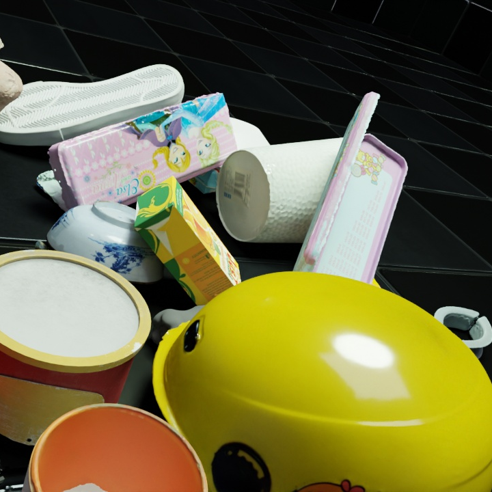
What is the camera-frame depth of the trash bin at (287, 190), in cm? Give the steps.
Edge pixels: (215, 191), (324, 190)
Real size across the line of sight ≈ 12.9 cm
Size in the image = √((324 - 215)² + (191 - 190)²) = 109 px
Focal length ≈ 630 px
Depth = focal length × real size / size in the image = 630 × 12.9 / 109 = 74.6 cm
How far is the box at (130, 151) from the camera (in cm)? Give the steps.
Edge pixels: (58, 185), (233, 130)
Real size across the line of sight ≈ 20.6 cm
Size in the image = √((233 - 58)² + (185 - 130)²) = 183 px
Depth = focal length × real size / size in the image = 630 × 20.6 / 183 = 70.9 cm
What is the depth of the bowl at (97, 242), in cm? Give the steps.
Edge pixels: (50, 229), (163, 276)
Real size across the line of sight ≈ 11.4 cm
Size in the image = √((163 - 50)² + (276 - 229)²) = 122 px
Depth = focal length × real size / size in the image = 630 × 11.4 / 122 = 58.9 cm
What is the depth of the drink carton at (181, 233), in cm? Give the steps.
Edge pixels: (145, 191), (220, 293)
Real size across the line of sight ≈ 11.5 cm
Size in the image = √((220 - 145)² + (293 - 191)²) = 127 px
Depth = focal length × real size / size in the image = 630 × 11.5 / 127 = 57.0 cm
